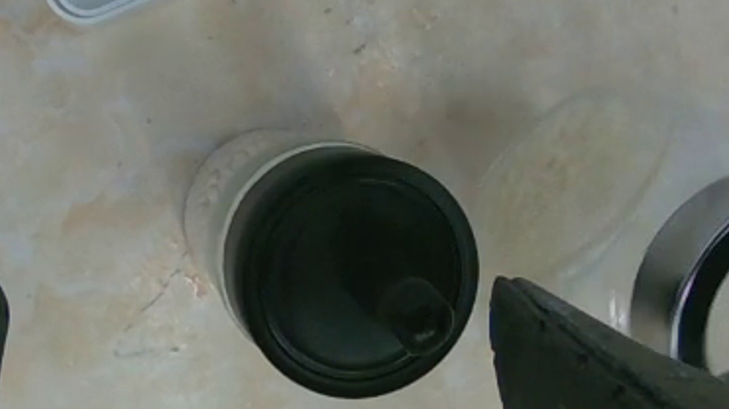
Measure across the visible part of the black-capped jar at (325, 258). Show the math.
Physical size ≈ 6.0 cm
Opposite edges: (239, 321), (435, 180)
Size in the image = √((435 − 239)² + (321 − 180)²) = 241 px
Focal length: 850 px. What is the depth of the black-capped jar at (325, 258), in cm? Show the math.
Depth = focal length × physical size / size in the image = 850 × 6.0 / 241 = 21.2 cm
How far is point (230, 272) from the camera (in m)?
0.214
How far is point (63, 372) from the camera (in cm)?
30.9
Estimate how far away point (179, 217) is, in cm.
31.0
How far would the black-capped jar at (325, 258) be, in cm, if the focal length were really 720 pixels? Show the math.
Depth = focal length × physical size / size in the image = 720 × 6.0 / 241 = 17.9 cm
